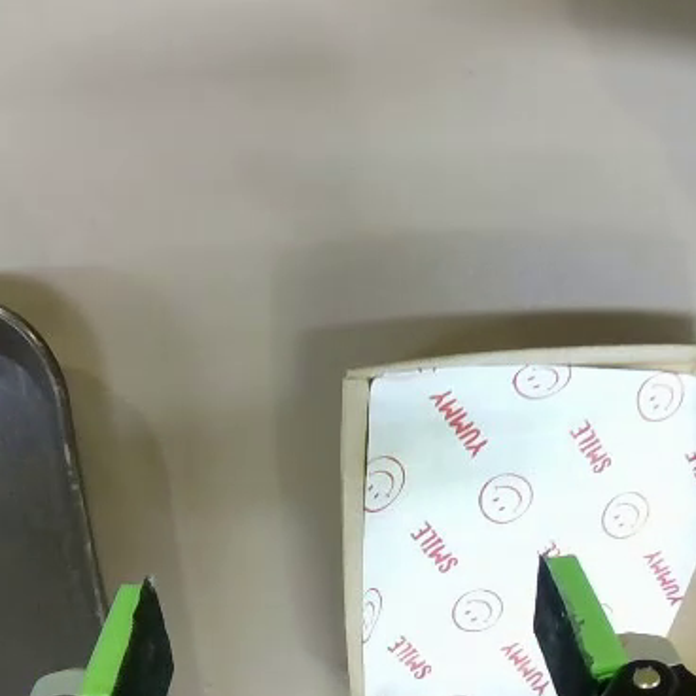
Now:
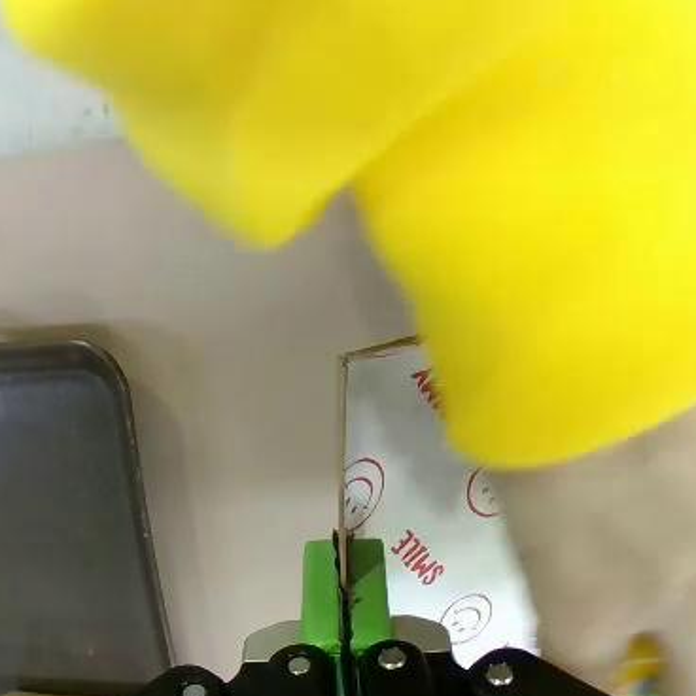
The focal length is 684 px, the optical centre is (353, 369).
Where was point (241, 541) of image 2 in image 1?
[260, 633]
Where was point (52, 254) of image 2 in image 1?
out of view
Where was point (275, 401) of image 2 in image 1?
[325, 412]
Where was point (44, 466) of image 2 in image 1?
out of view
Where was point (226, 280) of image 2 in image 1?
[245, 198]
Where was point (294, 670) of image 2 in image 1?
on the gripper
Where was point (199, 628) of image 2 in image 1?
out of view
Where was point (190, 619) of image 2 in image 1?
out of view
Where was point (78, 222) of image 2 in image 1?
out of view
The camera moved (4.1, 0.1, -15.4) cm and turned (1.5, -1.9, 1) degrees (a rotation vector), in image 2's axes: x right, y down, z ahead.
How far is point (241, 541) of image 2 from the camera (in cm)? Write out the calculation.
Match in image 1: (260, 633)
Lens distortion: too large to triangulate
Depth ≈ 38.3 cm
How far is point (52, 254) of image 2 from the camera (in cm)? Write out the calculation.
Match in image 1: out of view, so can't triangulate
Depth ≈ 35.0 cm
